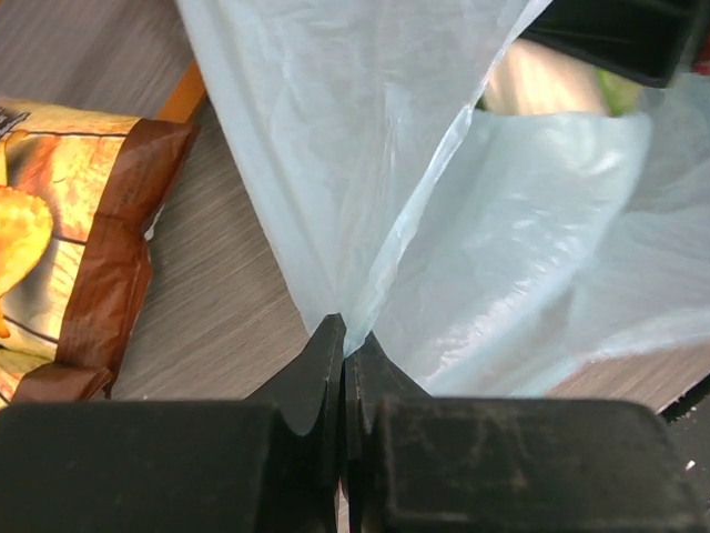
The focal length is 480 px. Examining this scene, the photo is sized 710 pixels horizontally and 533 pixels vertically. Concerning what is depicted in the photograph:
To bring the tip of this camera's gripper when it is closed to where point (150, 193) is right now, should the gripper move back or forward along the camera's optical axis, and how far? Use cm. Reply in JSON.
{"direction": "forward", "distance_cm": 13.2}

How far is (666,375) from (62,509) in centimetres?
42.4

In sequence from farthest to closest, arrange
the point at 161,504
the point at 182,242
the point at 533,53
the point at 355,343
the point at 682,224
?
the point at 182,242 → the point at 682,224 → the point at 533,53 → the point at 355,343 → the point at 161,504

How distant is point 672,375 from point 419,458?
413 millimetres

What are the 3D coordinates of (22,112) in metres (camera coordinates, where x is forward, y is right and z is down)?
(0.274, -0.193, -0.089)

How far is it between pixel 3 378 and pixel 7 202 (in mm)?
93

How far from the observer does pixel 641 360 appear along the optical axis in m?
0.36

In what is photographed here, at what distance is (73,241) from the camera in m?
0.27

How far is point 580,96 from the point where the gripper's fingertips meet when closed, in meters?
0.14

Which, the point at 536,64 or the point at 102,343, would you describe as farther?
the point at 102,343

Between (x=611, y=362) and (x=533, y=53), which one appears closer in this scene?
(x=533, y=53)

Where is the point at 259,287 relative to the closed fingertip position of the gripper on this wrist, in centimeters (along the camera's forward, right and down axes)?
(19.8, -6.5, -0.4)

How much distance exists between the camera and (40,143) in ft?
0.85

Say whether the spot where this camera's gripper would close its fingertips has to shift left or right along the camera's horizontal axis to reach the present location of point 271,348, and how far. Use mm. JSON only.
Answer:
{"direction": "left", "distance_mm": 55}

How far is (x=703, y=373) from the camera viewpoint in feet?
1.20

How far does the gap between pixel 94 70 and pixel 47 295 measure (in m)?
0.19

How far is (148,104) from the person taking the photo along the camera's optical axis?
1.178 feet

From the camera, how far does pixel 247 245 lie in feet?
1.15

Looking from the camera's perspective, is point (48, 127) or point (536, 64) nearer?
point (536, 64)

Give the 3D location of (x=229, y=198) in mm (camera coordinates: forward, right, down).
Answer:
(356, -94, -51)

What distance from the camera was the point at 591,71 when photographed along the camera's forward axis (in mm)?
186

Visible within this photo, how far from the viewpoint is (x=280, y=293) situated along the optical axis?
348 millimetres

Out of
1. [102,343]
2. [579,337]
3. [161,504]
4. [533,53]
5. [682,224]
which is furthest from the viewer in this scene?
[102,343]

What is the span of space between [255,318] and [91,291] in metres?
0.11

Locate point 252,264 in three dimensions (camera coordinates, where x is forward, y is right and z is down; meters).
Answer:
(0.349, -0.075, -0.001)

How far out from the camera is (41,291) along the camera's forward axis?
0.27 meters

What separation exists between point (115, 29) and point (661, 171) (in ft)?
1.29
